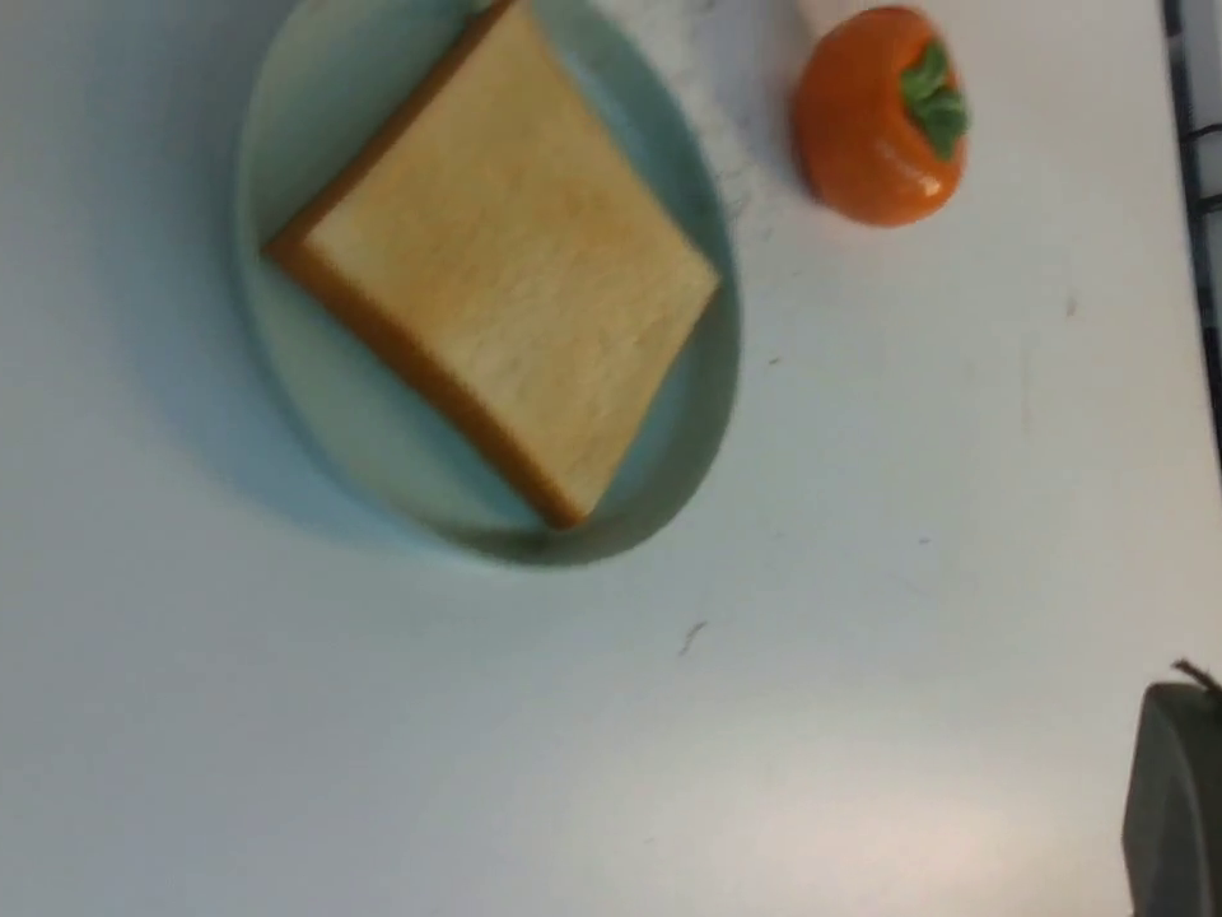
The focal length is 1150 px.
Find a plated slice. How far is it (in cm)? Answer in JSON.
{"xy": [490, 250], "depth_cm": 32.0}
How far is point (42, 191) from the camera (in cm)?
24.8
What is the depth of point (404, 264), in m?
0.296
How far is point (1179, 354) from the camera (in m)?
0.916
